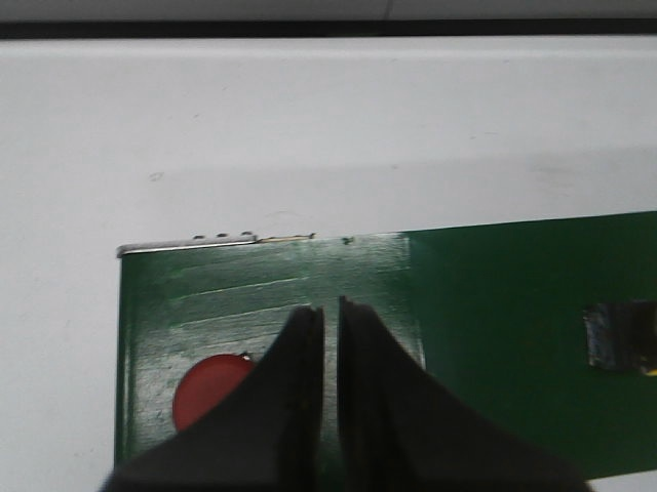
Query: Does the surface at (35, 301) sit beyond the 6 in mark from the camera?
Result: Yes
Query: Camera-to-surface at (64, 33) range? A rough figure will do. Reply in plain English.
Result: From the lens, the surface at (64, 33) is about 16 in away.
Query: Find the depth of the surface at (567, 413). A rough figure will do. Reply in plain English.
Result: The surface at (567, 413) sits 11 in from the camera.
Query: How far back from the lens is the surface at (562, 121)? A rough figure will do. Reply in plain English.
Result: From the viewpoint of this photo, the surface at (562, 121) is 16 in away.
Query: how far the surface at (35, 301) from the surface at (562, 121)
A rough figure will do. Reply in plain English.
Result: The real-world distance between the surface at (35, 301) and the surface at (562, 121) is approximately 16 in.
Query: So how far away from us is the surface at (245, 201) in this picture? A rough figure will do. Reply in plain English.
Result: The surface at (245, 201) lies at roughly 15 in from the camera.
